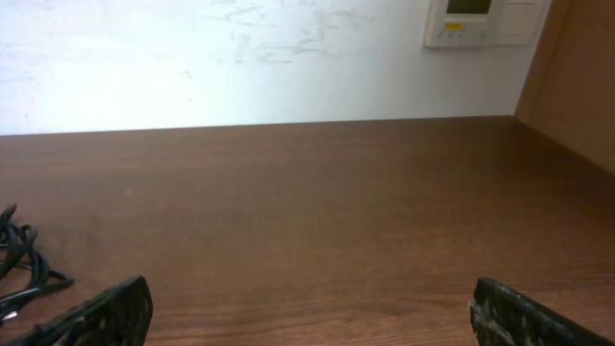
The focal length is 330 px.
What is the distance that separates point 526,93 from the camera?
0.690 meters

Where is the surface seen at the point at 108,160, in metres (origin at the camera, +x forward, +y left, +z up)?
(0.503, 0.301, 0.019)

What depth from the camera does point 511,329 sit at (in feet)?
0.246

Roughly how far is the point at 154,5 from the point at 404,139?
464mm

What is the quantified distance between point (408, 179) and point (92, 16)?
0.532m

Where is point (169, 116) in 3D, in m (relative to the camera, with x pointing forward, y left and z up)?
(0.599, 0.248, 0.102)

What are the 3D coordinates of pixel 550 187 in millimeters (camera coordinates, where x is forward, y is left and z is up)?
(473, -354, -21)

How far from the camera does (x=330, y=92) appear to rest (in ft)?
2.052

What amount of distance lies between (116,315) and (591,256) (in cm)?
45.3

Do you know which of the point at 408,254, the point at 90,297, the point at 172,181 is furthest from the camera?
the point at 172,181

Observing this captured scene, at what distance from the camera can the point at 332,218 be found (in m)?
0.399

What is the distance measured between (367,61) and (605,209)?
0.420 metres

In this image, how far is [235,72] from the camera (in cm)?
57.7

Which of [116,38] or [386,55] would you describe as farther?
[386,55]

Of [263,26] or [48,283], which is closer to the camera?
[48,283]

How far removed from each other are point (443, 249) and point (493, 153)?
0.291 m

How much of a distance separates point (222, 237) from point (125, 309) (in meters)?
0.289

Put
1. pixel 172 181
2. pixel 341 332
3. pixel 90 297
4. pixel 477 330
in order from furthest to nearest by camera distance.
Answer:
1. pixel 172 181
2. pixel 90 297
3. pixel 341 332
4. pixel 477 330

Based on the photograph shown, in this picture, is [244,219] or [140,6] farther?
[140,6]

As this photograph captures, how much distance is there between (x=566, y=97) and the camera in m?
0.604

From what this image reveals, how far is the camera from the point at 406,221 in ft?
1.303

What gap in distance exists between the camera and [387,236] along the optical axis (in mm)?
374

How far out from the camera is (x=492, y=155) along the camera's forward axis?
554 mm
